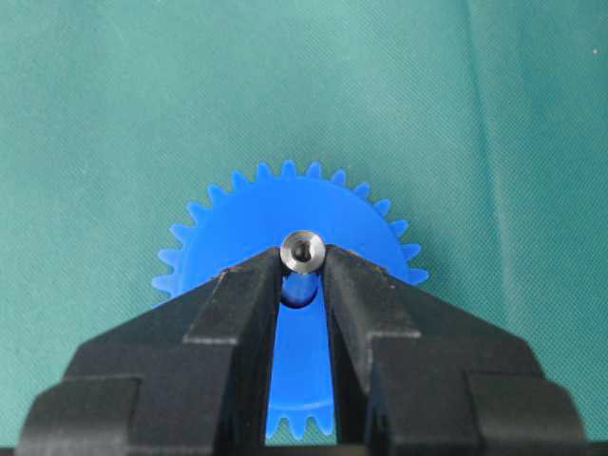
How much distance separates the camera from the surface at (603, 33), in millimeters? 262 mm.
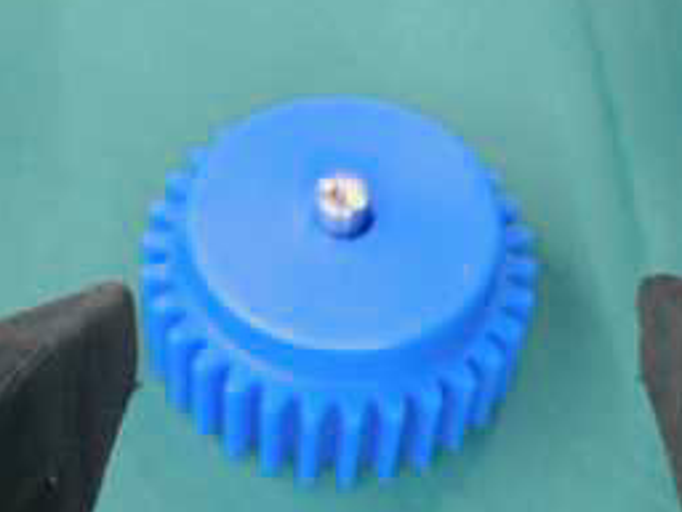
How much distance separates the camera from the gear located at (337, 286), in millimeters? 387 mm.
